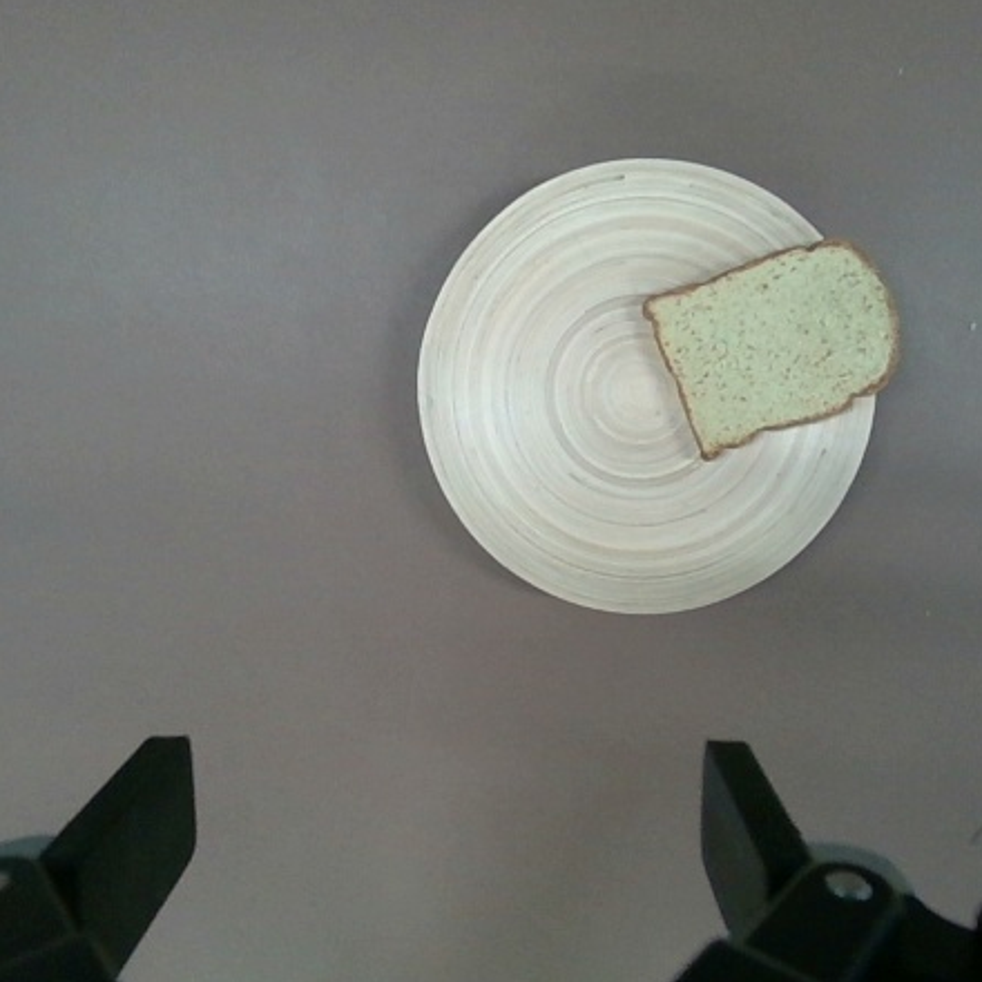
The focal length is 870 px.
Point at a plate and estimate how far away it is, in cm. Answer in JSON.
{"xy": [563, 454], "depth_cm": 60.8}
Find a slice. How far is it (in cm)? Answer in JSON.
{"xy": [771, 344], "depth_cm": 55.8}
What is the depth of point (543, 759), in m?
0.65
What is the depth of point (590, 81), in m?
0.59
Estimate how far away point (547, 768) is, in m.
0.65
